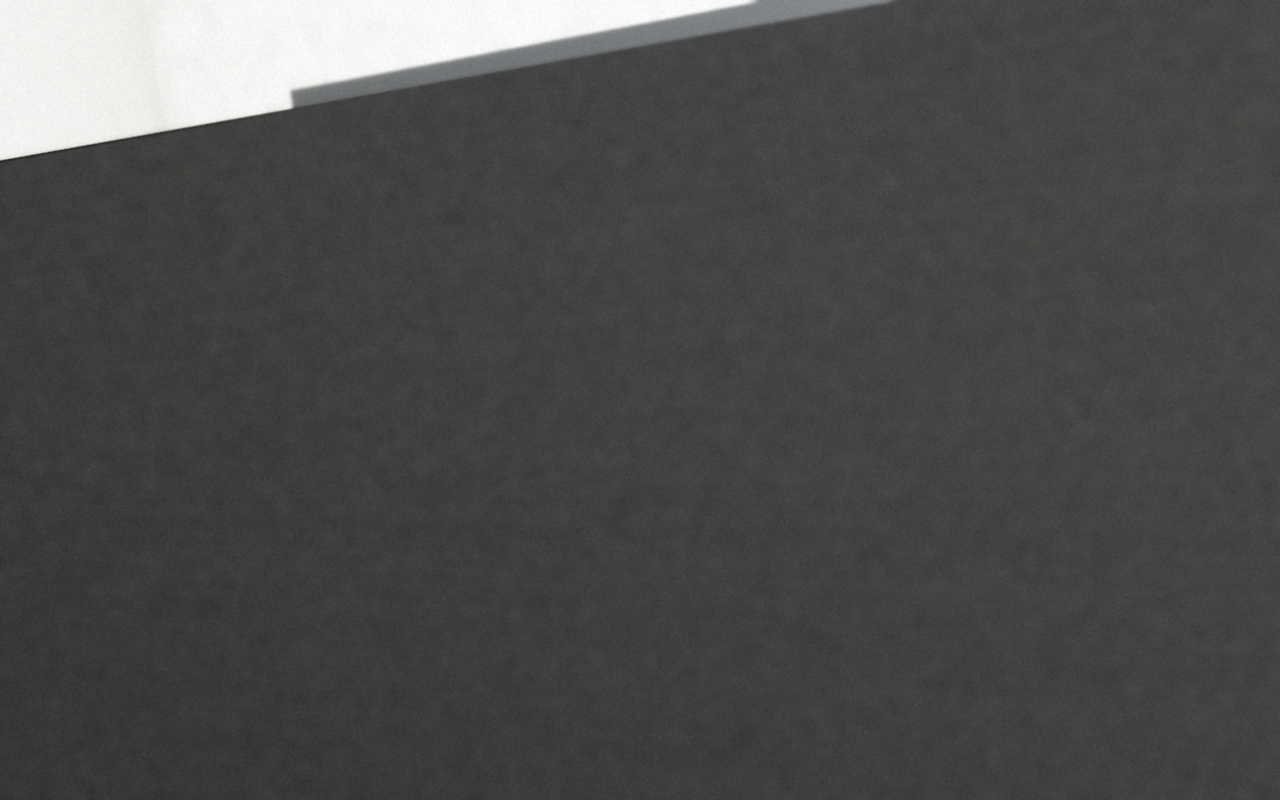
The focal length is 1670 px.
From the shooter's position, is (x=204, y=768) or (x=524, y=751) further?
(x=204, y=768)

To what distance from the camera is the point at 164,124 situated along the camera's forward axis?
3.435m

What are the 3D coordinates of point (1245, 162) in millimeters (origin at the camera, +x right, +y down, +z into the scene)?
(46, -18, 127)

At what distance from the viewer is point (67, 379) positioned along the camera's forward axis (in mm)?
208

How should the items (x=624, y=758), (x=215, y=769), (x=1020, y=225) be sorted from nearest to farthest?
(x=1020, y=225), (x=624, y=758), (x=215, y=769)

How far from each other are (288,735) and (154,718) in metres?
0.024

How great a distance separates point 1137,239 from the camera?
133 mm

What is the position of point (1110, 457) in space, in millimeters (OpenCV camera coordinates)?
(39, 5, 138)

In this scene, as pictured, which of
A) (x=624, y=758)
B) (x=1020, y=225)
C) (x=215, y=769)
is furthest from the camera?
(x=215, y=769)

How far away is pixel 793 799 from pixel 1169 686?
4.0cm

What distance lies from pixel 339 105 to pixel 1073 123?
0.079 meters

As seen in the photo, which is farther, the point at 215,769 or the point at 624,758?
the point at 215,769

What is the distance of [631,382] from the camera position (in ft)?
0.532

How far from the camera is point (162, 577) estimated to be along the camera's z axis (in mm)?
206

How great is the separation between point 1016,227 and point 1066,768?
47 mm

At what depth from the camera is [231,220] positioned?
0.614ft

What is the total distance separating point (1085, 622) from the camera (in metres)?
0.142

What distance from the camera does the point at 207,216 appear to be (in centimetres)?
18.9

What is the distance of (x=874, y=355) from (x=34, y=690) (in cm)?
13.6

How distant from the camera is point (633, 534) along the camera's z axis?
0.543 ft

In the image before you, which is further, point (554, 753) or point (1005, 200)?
point (554, 753)

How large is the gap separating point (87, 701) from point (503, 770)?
69 mm

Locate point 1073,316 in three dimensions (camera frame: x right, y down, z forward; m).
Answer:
(0.036, -0.007, 0.137)
